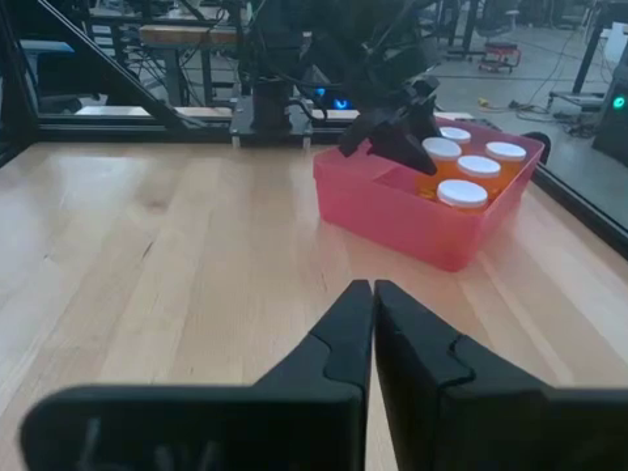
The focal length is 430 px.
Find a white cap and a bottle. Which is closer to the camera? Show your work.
White cap: at (463, 194), depth ~ 39.4 cm
Bottle: at (480, 169), depth ~ 44.5 cm
Compare the depths: 39.4 < 44.5
Closer to the camera: white cap
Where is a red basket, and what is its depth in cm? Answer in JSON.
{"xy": [373, 204], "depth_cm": 42.1}
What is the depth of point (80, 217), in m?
0.450
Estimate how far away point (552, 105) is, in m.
3.918
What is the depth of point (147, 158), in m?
0.600
